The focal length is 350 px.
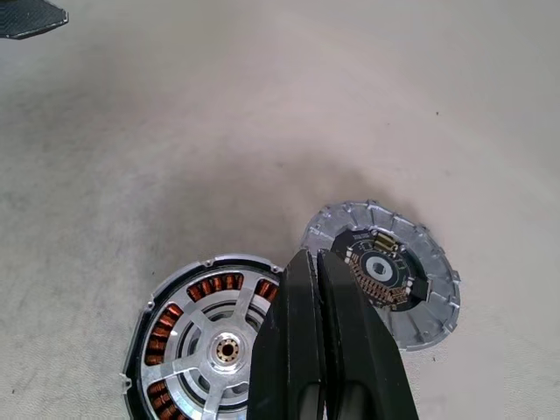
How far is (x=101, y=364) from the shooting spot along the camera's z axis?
0.172m

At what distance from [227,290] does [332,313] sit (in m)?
0.091

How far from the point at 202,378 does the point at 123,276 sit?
0.089 meters

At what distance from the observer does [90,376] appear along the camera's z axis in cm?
16.9

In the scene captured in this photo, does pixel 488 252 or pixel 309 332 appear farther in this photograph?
pixel 488 252

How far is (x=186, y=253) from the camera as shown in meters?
0.206

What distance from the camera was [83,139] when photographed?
257 millimetres

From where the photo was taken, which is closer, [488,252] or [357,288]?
[357,288]

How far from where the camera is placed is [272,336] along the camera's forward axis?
2.75 inches

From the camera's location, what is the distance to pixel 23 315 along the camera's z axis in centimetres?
18.5

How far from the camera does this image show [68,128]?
0.265 metres

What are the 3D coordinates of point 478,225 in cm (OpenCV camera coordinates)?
(13.0, 1.0, 22.0)

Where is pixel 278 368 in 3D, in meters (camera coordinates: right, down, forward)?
(0.001, 0.029, 0.063)

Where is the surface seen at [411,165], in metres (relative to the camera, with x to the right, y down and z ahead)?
(0.098, -0.032, 0.248)

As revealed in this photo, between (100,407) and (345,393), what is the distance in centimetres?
15.1

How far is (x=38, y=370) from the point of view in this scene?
171mm

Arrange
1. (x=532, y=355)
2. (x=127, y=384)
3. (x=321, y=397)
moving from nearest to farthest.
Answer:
(x=321, y=397) → (x=127, y=384) → (x=532, y=355)

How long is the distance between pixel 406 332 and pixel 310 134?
0.159m

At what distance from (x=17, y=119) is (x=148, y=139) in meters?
0.110

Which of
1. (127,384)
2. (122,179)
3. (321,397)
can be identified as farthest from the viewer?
(122,179)

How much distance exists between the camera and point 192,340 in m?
0.144

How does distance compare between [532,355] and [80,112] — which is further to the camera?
[80,112]

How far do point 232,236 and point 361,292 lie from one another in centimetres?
14.2
